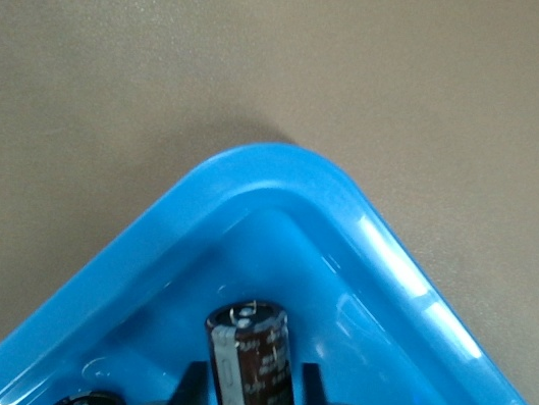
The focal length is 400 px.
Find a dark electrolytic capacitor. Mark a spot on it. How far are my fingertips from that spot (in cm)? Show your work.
Where the fingertips would meet: pixel (253, 398), depth ≈ 16.4 cm
Dark electrolytic capacitor: pixel (252, 372), depth ≈ 13.9 cm
Ahead = object depth - fingertip depth = 13.9 - 16.4 = -2.5 cm
Right of the fingertips ≈ 0.1 cm
Down from the fingertips ≈ -1.9 cm
Total distance = sqrt(ahead^2 + right^2 + down^2) = sqrt((-2.5)^2 + 0.1^2 + (-1.9)^2) = 3.1 cm
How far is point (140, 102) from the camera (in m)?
0.141
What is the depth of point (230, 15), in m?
0.135
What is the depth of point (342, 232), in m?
0.123
